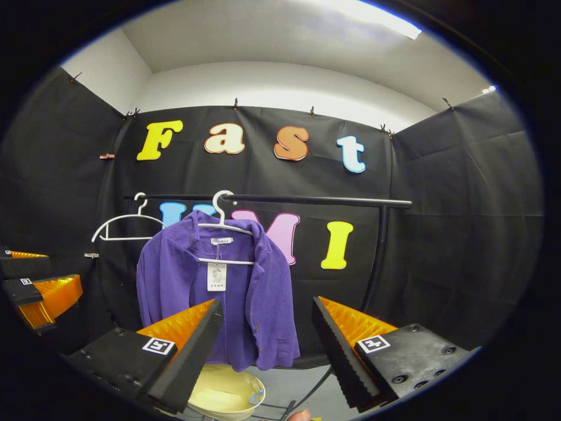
<question>Relative to the camera, is the spot at pixel [127, 231] nearer than the spot at pixel [150, 320]? (Y/N)</question>
<answer>N</answer>
<question>Straight-line distance, the spot at pixel [206, 164] to the spot at pixel [275, 156]? Reply in plain English.</question>
<answer>Roughly 370 millimetres in a straight line.</answer>
<question>camera to the spot at pixel [275, 156] distance pls
Reply in plain English.</question>
<answer>That's 971 millimetres.</answer>
